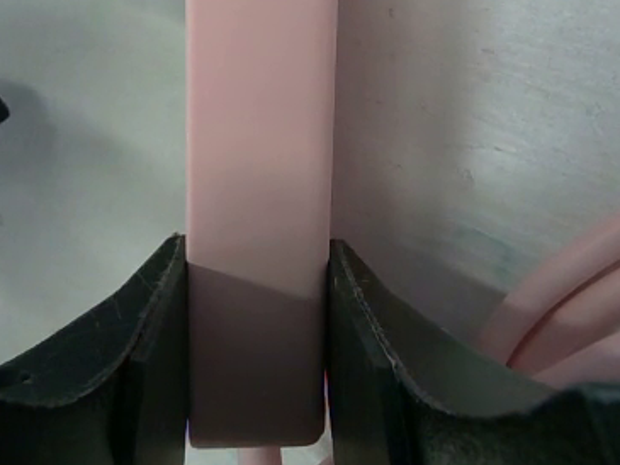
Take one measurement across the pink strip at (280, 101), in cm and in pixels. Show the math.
Real size ≈ 2.6 cm
Edge pixels: (189, 100), (331, 102)
Size in pixels = √((331 − 189)² + (102 − 100)²) = 142 px
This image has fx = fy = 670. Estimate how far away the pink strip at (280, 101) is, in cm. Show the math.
Depth = focal length × real size / size in pixels = 670 × 2.6 / 142 = 12.3 cm
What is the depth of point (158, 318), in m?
0.101
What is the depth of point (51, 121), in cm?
23.6
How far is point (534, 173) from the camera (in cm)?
13.0
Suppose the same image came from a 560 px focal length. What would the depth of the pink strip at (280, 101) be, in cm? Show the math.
Depth = focal length × real size / size in pixels = 560 × 2.6 / 142 = 10.3 cm
